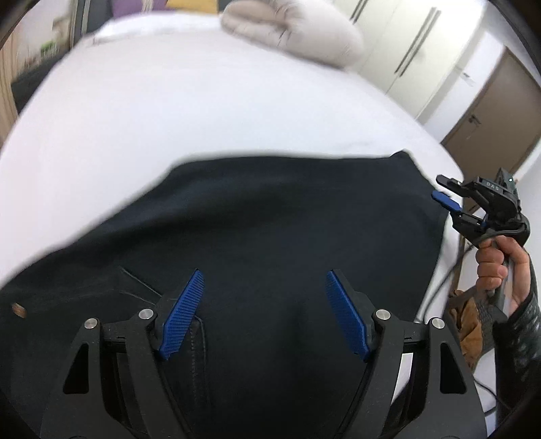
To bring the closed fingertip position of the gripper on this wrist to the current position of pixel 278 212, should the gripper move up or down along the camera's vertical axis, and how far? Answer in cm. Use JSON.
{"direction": "up", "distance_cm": 4.0}

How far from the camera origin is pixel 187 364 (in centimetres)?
11.0

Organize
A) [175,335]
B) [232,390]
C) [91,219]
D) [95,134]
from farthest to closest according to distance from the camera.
[95,134] > [91,219] > [232,390] > [175,335]

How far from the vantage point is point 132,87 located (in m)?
0.30

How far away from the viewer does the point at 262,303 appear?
0.506ft

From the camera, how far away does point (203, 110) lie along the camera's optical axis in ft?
0.99

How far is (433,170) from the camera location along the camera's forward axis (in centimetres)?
53.6

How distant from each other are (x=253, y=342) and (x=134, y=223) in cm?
13.3

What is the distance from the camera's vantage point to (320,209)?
22.6 centimetres

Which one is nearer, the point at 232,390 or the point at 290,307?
the point at 232,390

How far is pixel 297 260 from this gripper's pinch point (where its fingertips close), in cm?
6.3

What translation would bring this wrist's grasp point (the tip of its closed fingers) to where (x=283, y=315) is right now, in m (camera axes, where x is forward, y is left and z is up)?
(0.022, -0.015, -0.043)

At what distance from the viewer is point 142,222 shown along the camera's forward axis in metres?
0.15

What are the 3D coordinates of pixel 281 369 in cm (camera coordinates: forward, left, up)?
(12.6, -1.2, -11.4)

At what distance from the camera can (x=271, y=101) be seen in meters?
0.39

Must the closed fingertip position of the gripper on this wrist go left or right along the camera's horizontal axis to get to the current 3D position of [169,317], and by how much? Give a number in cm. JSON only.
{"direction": "left", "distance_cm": 3.6}

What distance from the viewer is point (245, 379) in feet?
0.38

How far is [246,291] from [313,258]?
7.3 cm

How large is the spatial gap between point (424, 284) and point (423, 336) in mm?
211

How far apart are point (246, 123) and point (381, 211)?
0.24 meters

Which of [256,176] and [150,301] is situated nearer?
[150,301]

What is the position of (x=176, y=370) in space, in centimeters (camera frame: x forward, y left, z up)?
(10.4, 6.0, -10.4)

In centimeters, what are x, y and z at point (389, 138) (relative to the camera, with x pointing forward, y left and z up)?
(51.5, -37.3, 23.6)

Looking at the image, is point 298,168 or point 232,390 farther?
point 298,168

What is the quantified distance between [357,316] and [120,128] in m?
0.34

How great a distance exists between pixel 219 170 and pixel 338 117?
1.276 feet

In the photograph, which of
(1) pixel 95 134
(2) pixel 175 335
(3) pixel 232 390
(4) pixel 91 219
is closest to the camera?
(2) pixel 175 335
